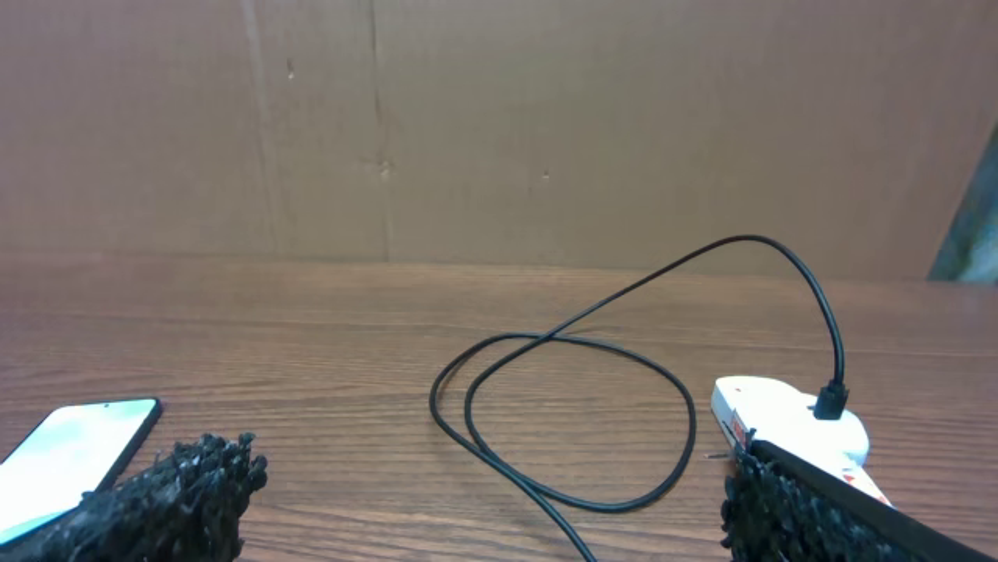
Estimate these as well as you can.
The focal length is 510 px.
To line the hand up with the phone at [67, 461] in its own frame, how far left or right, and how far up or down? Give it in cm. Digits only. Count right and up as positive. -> -27.6, -17.0
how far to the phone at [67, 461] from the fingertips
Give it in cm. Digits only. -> 36.7
